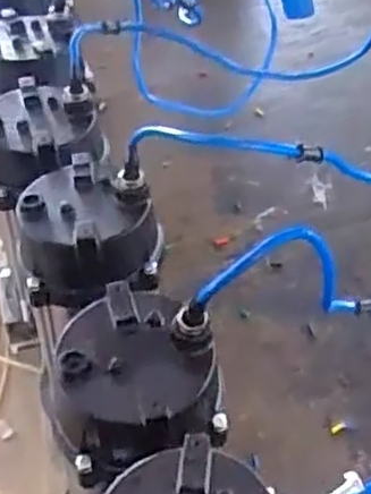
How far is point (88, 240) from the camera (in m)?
0.614
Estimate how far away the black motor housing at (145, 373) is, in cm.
52.8
